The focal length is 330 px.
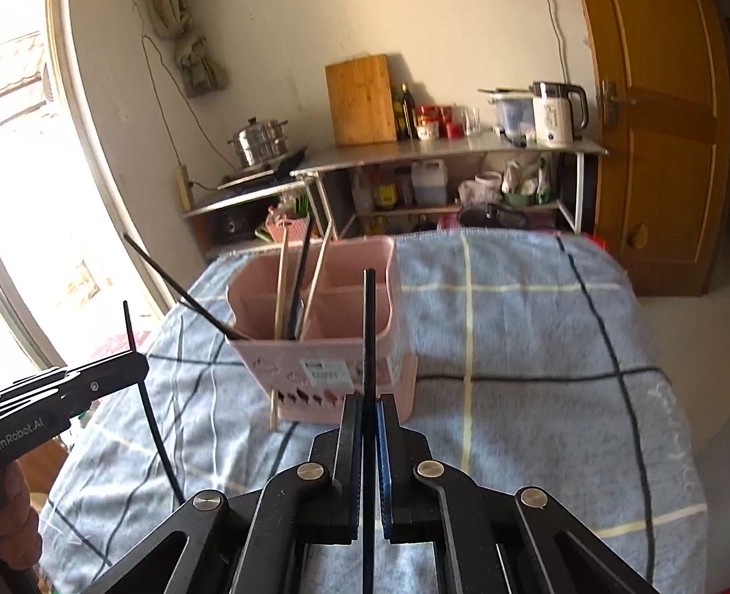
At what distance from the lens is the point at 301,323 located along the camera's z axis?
0.26m

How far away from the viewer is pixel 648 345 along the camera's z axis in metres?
0.27

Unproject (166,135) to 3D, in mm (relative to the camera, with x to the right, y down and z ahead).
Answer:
(-968, -815, 1282)

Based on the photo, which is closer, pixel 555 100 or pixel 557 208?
pixel 555 100

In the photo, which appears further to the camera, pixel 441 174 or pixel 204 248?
pixel 204 248

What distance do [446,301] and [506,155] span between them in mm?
1280

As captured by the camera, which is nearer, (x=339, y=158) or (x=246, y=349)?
(x=246, y=349)

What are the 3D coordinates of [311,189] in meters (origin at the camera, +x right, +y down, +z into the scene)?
(-0.212, -0.430, 1.273)

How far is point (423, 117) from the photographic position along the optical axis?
4.364ft

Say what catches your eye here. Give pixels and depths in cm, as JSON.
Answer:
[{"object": "wooden chopstick", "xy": [274, 410], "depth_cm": 31.0}]

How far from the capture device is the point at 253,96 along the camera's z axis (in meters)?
1.50

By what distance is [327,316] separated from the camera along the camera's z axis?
0.936 ft

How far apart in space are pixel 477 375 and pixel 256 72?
1.83m

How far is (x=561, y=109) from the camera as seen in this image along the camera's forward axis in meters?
0.85

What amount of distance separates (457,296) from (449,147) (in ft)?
3.07

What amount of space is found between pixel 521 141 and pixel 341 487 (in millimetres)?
1286

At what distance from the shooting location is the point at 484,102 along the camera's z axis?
1279 millimetres

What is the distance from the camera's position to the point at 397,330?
26.3cm
